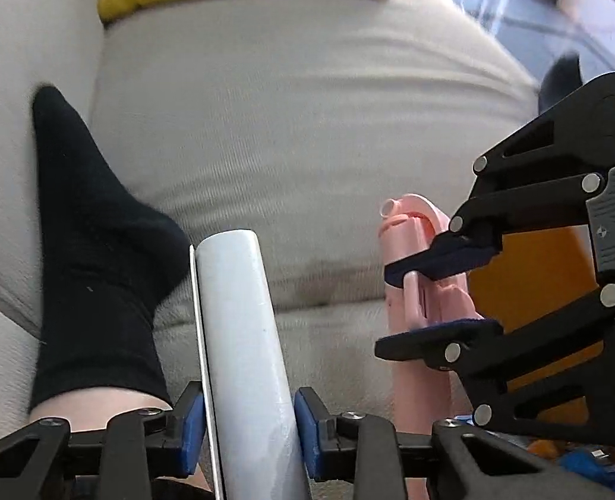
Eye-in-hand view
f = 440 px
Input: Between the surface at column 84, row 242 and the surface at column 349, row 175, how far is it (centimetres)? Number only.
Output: 20.1
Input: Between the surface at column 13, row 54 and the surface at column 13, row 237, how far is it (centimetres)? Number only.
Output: 17.3
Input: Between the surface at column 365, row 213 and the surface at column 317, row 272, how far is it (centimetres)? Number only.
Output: 6.2
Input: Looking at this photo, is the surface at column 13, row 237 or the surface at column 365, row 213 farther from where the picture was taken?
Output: surface at column 365, row 213
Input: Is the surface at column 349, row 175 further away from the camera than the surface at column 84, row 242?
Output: yep
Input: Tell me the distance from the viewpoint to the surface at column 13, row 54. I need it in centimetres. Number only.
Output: 28.8
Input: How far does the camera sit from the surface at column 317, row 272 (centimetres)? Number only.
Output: 29.8
